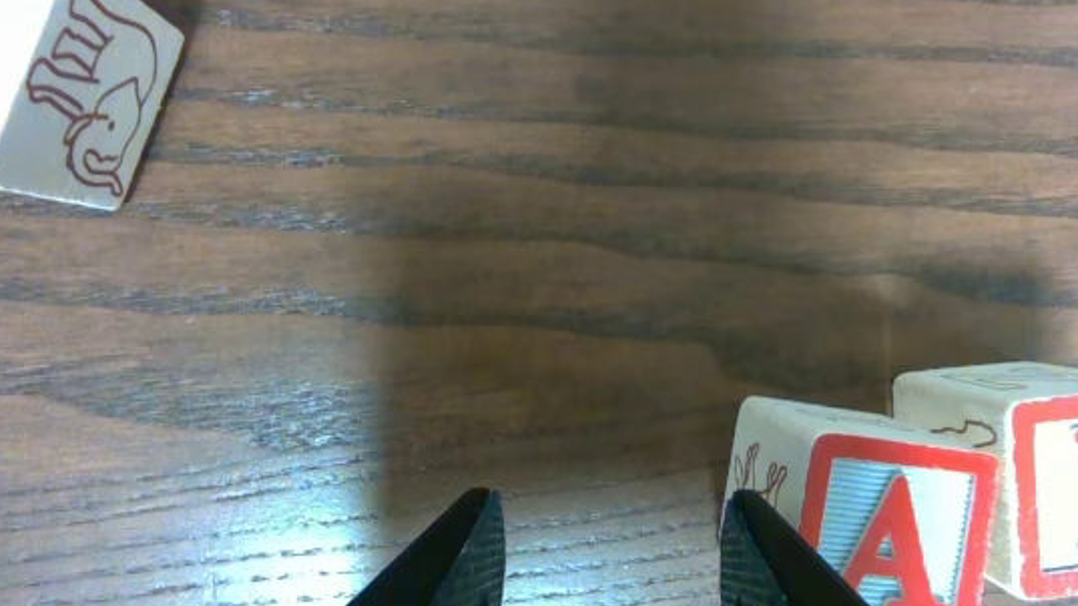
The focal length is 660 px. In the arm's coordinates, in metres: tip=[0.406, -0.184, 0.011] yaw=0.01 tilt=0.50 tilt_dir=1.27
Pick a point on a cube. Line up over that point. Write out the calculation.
Cube: pixel (902, 534)
Where the gripper would land: (584, 485)
Error right in the image ≈ 0.039 m
Error up in the image ≈ 0.001 m
Image right, in the arm's axes = (cos(yaw), sin(yaw)) = (cos(0.01), sin(0.01)) = (1.000, 0.010)
Image up, in the arm's axes = (-sin(yaw), cos(yaw)) = (-0.010, 1.000)
Move = error right * image right + error up * image up = 0.039 * (1.000, 0.010) + 0.001 * (-0.010, 1.000) = (0.039, 0.001) m
Goal = tip + move = (0.406, -0.184) + (0.039, 0.001) = (0.445, -0.183) m
Distance to move = sqrt(0.039^2 + 0.001^2) = 0.039 m
Lined up before moving (within 0.02 m)? 0.039 >= 0.02, so no
